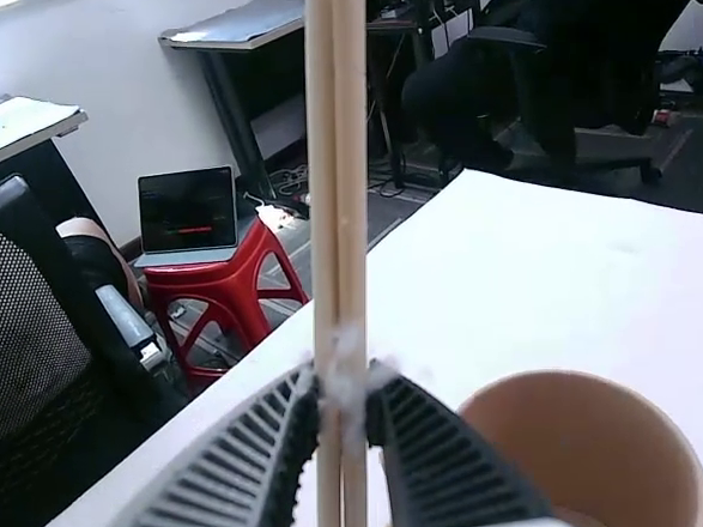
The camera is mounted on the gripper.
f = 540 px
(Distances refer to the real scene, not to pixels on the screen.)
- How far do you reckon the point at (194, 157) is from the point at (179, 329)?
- 84.6 centimetres
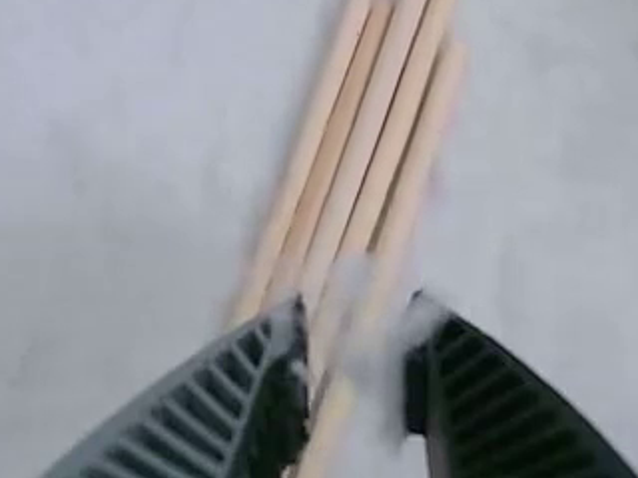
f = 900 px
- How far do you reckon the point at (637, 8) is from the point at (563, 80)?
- 2.2 centimetres
